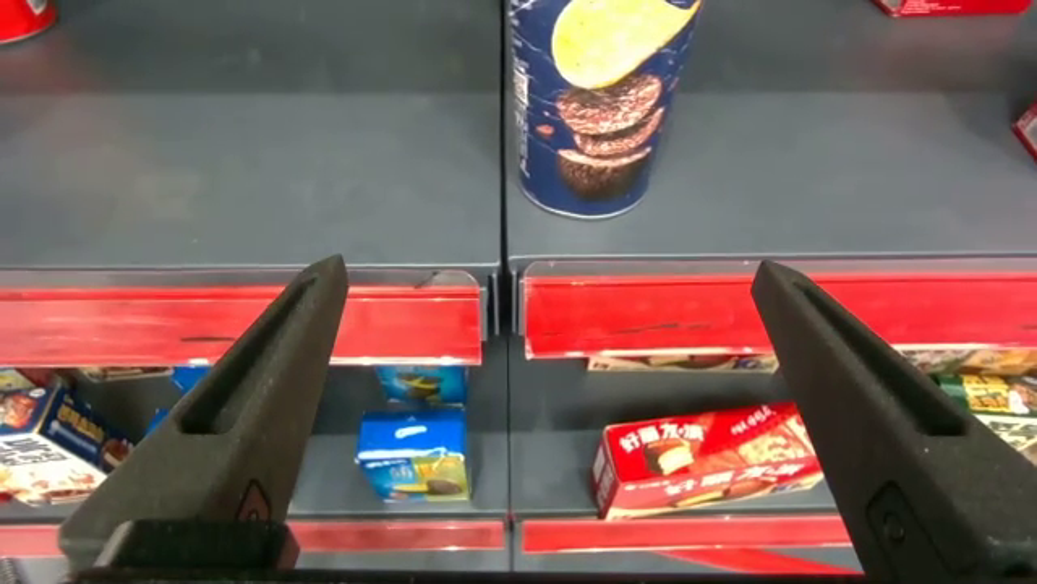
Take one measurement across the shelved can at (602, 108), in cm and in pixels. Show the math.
Real size: about 6.8 cm
Endpoints: (516, 108), (669, 108)
Size in pixels = 669 - 516 = 153 px
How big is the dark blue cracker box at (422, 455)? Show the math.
Real size: about 9.6 cm
Endpoints: (357, 459), (463, 454)
Size in pixels = sqrt((463 - 357)^2 + (459 - 454)^2) = 106 px
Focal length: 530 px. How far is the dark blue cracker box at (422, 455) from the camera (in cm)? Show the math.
Distance from the camera = focal length * real size / size in pixels = 530 * 9.6 / 106 = 48.0 cm
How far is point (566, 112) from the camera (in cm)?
22.9
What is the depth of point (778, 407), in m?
0.530
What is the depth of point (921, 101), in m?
0.326
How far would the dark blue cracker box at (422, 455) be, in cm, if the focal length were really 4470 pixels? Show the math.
Distance from the camera = focal length * real size / size in pixels = 4470 * 9.6 / 106 = 404.8 cm
